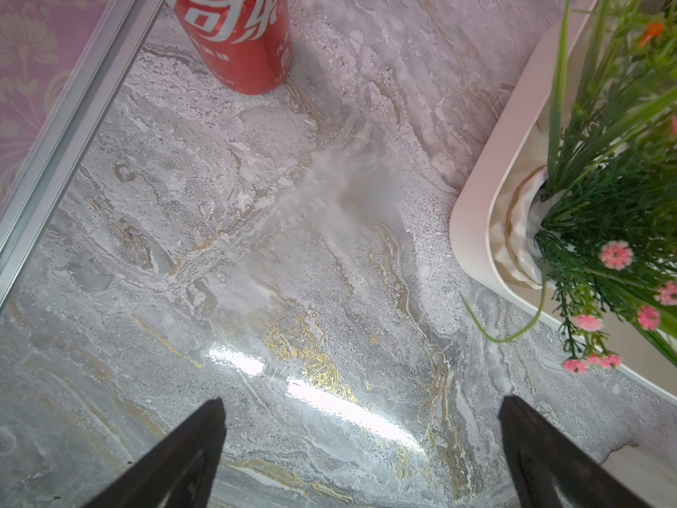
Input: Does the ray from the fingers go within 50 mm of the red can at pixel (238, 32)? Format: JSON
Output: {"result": false}
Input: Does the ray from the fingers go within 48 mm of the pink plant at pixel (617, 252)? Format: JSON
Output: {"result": false}
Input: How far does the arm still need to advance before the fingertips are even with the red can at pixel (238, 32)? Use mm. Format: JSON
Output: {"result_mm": 119}
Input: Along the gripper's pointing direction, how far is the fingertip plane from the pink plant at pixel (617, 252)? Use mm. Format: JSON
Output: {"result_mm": 48}
